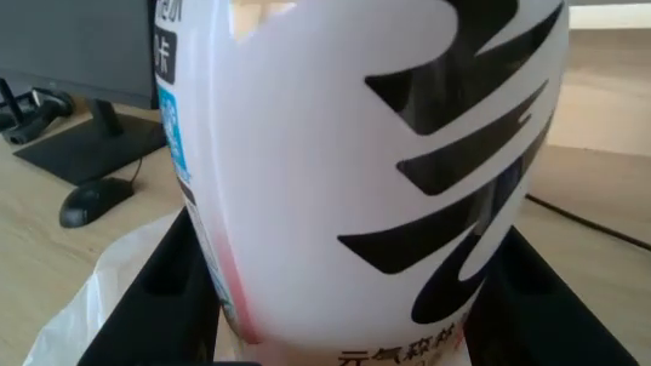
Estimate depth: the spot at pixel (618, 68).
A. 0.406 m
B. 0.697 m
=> A
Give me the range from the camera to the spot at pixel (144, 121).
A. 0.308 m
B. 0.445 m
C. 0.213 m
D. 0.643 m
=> D
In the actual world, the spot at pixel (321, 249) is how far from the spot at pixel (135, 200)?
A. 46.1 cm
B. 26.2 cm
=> A
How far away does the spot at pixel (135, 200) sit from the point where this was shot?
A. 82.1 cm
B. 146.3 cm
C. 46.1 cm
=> C
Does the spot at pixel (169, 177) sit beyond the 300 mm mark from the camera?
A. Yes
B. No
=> A
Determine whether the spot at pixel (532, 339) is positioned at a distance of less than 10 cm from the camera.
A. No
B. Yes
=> B
